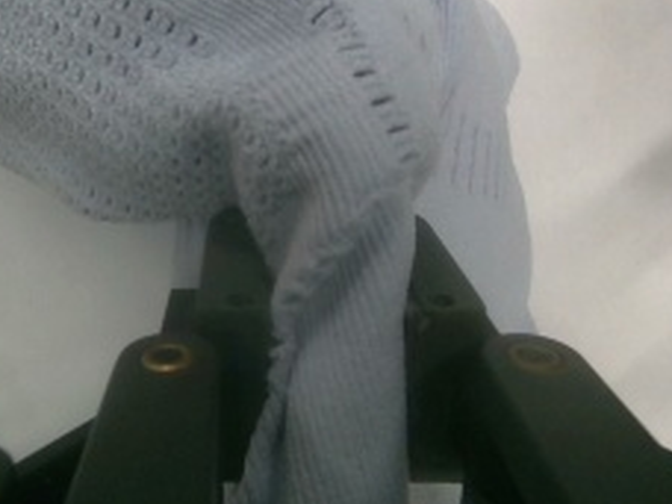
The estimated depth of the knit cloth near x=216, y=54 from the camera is 0.084m.
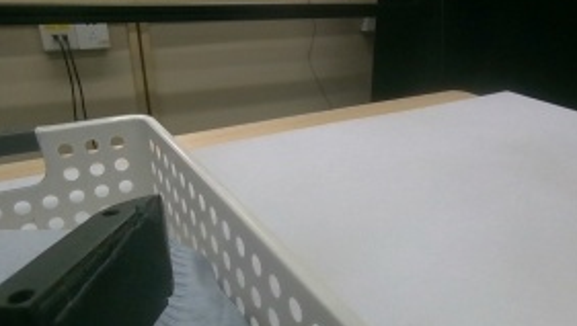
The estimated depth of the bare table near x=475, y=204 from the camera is 0.363m.
